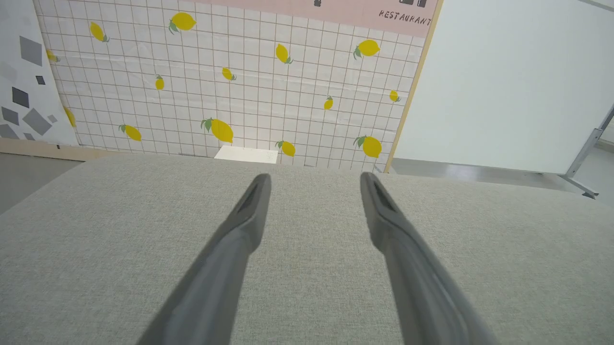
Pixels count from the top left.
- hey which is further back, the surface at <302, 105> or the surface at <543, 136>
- the surface at <543, 136>
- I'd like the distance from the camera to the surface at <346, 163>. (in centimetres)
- about 97.3 cm
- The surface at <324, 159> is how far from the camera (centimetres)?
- about 96.5 cm
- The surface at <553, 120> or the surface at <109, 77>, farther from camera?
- the surface at <553, 120>
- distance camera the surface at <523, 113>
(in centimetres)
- about 107.2 cm
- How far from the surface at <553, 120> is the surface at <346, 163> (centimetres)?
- about 108.1 cm
